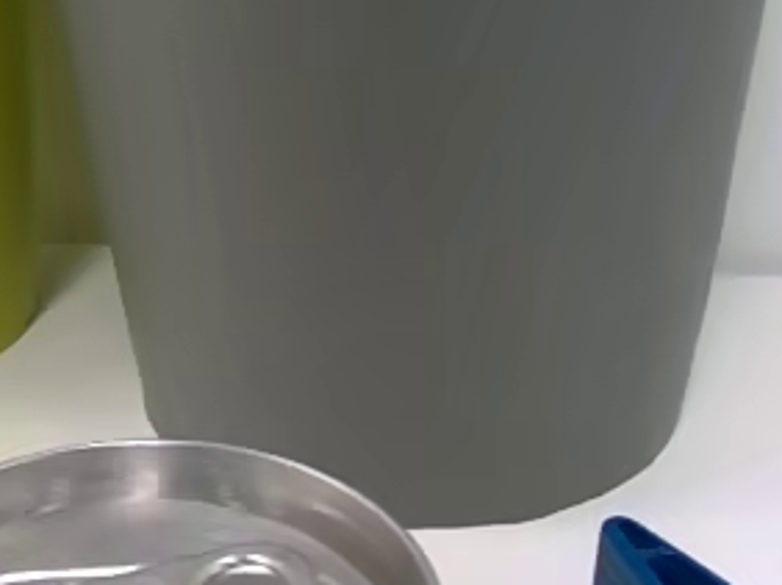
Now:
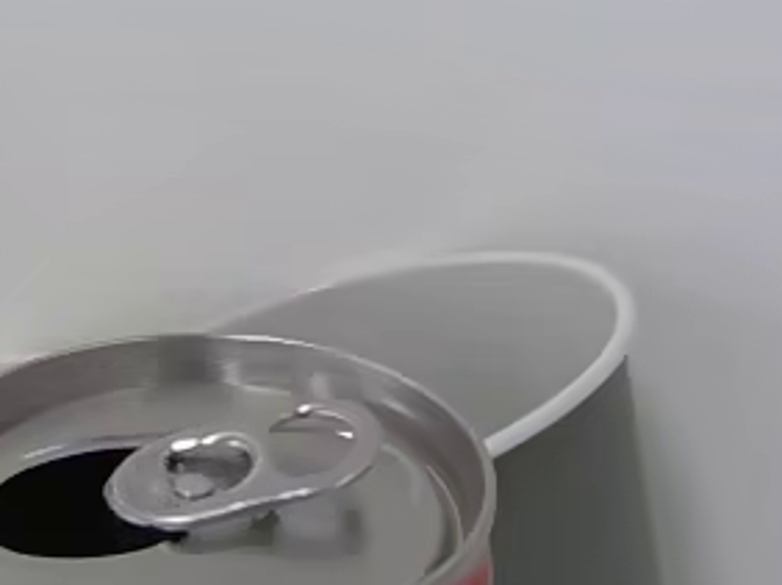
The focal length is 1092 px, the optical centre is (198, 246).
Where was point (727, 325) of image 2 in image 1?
out of view
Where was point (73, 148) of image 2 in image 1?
out of view
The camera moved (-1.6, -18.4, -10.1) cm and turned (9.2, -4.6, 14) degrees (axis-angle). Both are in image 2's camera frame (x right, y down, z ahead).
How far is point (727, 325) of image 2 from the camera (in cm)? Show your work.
Match in image 1: out of view, so can't triangulate
Depth by eye ~ 42.3 cm
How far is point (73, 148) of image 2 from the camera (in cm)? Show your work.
Match in image 1: out of view, so can't triangulate
Depth by eye ~ 48.5 cm
